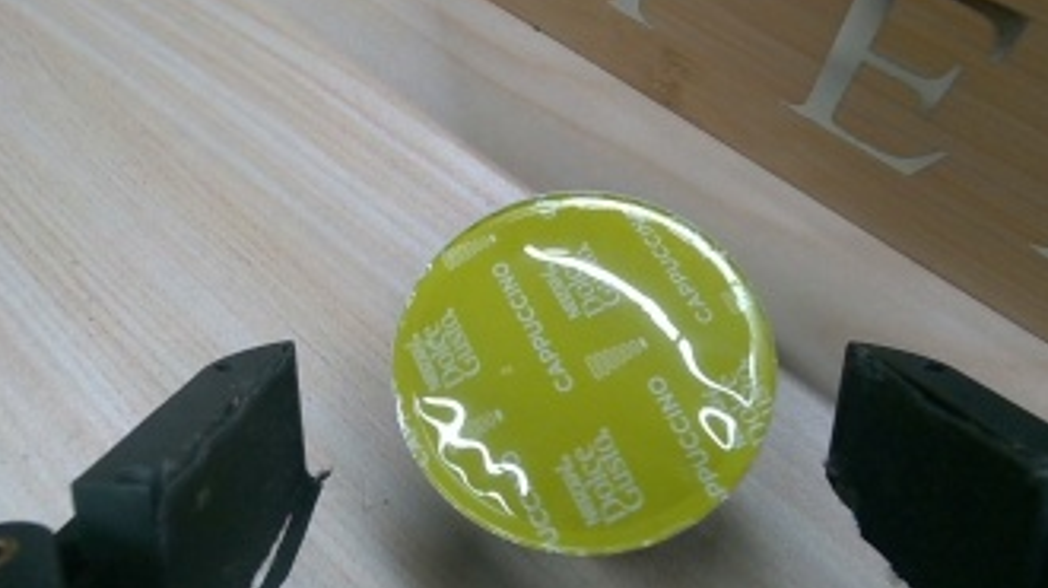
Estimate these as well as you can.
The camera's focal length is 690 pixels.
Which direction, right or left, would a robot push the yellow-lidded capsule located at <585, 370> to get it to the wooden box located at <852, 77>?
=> right
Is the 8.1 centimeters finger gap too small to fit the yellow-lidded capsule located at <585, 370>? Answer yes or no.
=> no
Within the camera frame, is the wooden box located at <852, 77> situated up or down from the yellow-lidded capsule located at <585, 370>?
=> up
